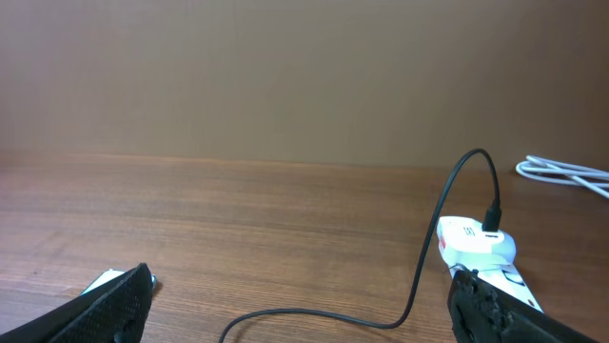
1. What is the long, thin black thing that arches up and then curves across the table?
It is a black cable.
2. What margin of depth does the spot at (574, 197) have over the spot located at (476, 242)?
18.9 centimetres
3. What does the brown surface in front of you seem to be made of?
It seems to be made of wood, or something with a wood-grain finish.
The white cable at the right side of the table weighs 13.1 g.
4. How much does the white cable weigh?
The white cable weighs 13.1 g.
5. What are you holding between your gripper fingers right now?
I don't appear to be holding anything between my gripper fingers.
